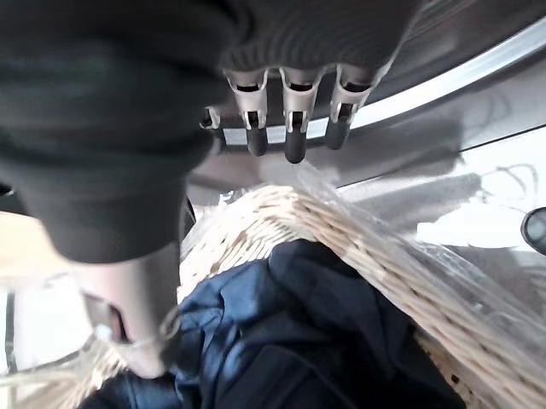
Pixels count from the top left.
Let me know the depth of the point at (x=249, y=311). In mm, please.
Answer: Around 148 mm.
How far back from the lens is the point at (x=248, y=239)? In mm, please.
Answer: I'd estimate 196 mm.
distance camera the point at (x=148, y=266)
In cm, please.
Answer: The depth is 6.5 cm.
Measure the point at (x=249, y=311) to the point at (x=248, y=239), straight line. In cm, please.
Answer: My estimate is 6.0 cm.
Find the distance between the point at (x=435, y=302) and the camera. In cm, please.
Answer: Roughly 12.0 cm from the viewpoint.
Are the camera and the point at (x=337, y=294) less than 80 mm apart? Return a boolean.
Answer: False
